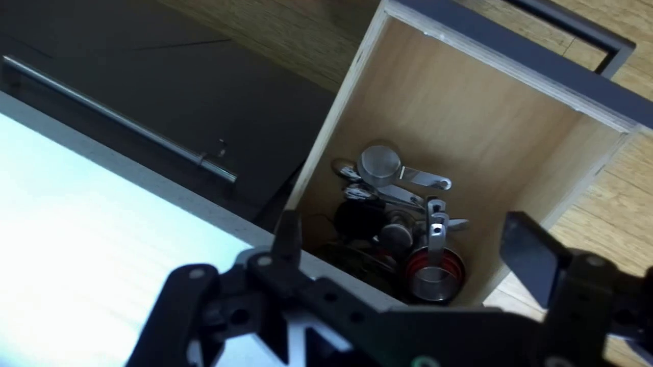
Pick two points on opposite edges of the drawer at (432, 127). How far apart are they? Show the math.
Physical size: about 25.7 cm
Edges: (342, 85), (577, 196)
Size in the image = sqrt((577 - 342)^2 + (196 - 85)^2) = 260 px
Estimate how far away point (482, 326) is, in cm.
9.1
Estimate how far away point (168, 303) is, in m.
0.095
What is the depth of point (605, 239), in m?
1.127
